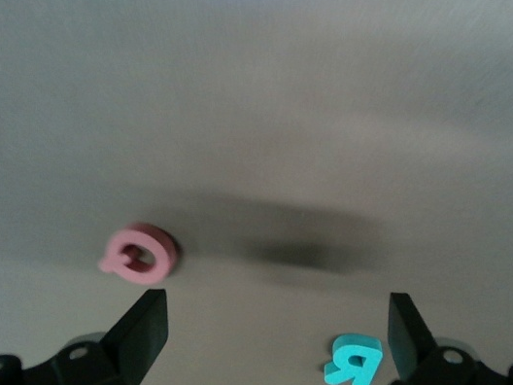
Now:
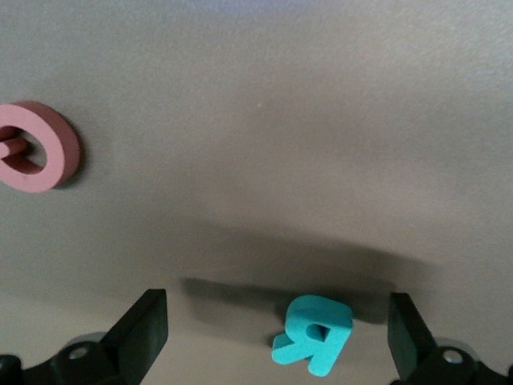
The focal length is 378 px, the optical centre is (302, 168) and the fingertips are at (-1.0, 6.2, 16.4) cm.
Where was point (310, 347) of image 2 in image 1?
[352, 371]
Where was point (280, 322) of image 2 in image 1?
[328, 354]
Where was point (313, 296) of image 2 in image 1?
[351, 334]
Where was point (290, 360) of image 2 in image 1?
[338, 381]
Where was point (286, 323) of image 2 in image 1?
[333, 355]
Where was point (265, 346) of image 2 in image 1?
[318, 371]
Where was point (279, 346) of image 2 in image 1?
[329, 372]
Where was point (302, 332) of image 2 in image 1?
[345, 361]
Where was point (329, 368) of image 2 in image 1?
out of view
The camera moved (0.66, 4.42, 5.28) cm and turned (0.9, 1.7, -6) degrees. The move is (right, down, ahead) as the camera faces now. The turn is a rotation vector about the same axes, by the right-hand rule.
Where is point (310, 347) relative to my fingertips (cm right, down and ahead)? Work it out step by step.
In image 1: (352, 371)
Lens distortion: small
With the camera's turn undone = (352, 371) rotated by (-0.9, -1.7, 6) degrees = (319, 382)
Parallax in y = 382 − 347 = 35 px
Pixels from centre = 382 − 168 = 214 px
Depth = (focal length × move down − pixels from centre × move ahead) / parallax = (378 × 4.42 − 214 × 5.28) / 35 = (1670.76 − 1129.92) / 35 = 540.84 / 35 = 15.5 cm
Right of the camera = (x − centre x) × depth / focal length = (310 − 302) × 15.5 / 378 = 0.3 cm
Down from the camera = (y − centre y) × depth / focal length = (347 − 168) × 15.5 / 378 = 7.3 cm
From the fingertips = (right, down, depth) − fingertips = (0.3, 7.3, 15.5) − (-1.0, 6.2, 16.4) = (1.3, 1.1, -0.9) cm
If I closed now, would that point be between the fingertips? maybe
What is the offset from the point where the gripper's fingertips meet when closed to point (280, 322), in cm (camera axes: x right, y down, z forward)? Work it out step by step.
In image 1: (328, 354)
Lens distortion: small
With the camera's turn undone = (328, 354) rotated by (-0.9, -1.7, 6) degrees = (297, 362)
Parallax in y = 362 − 322 = 40 px
Pixels from centre = 362 − 168 = 194 px
Depth = (focal length × move down − pixels from centre × move ahead) / parallax = (378 × 4.42 − 194 × 5.28) / 40 = (1670.76 − 1024.32) / 40 = 646.44 / 40 = 16.2 cm
Right of the camera = (x − centre x) × depth / focal length = (280 − 302) × 16.2 / 378 = -0.9 cm
Down from the camera = (y − centre y) × depth / focal length = (322 − 168) × 16.2 / 378 = 6.6 cm
From the fingertips = (right, down, depth) − fingertips = (-0.9, 6.6, 16.2) − (-1.0, 6.2, 16.4) = (0.1, 0.4, -0.2) cm
If I closed now, would that point be between the fingertips? yes
